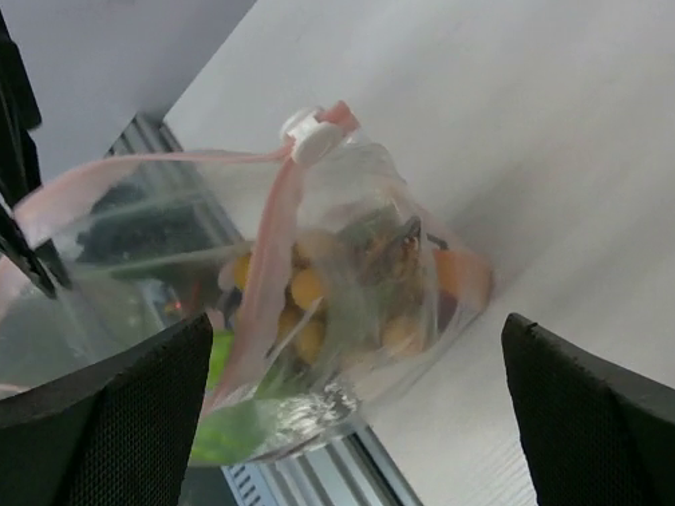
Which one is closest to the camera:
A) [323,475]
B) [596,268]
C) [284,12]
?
[596,268]

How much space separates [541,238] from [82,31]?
0.67 metres

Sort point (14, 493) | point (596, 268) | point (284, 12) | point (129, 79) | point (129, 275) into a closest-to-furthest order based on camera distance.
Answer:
point (14, 493), point (129, 275), point (596, 268), point (284, 12), point (129, 79)

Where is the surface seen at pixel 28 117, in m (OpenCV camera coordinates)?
(-0.135, -0.059, 0.233)

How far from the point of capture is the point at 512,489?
36.7 centimetres

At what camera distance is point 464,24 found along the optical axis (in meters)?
0.48

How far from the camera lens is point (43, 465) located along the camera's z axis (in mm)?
73

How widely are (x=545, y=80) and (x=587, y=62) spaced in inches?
1.30

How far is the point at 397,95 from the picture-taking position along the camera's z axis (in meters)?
0.51

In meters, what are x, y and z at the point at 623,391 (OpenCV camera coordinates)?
(0.050, 0.024, 0.088)

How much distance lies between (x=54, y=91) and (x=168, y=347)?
2.547 ft

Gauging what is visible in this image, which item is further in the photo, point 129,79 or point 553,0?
point 129,79

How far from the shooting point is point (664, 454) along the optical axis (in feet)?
0.23

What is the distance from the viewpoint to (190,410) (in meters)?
0.13

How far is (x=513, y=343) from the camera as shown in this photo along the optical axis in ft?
0.46

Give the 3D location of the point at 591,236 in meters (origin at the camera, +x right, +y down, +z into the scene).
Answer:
(0.186, -0.012, 0.375)

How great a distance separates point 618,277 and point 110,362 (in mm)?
351

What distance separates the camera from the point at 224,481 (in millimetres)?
512

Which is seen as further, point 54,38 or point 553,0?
point 54,38

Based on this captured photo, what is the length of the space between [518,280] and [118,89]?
0.67 metres

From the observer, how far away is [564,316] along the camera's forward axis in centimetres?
37.3

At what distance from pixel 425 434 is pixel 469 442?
0.04 metres

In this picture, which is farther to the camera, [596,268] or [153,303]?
[596,268]
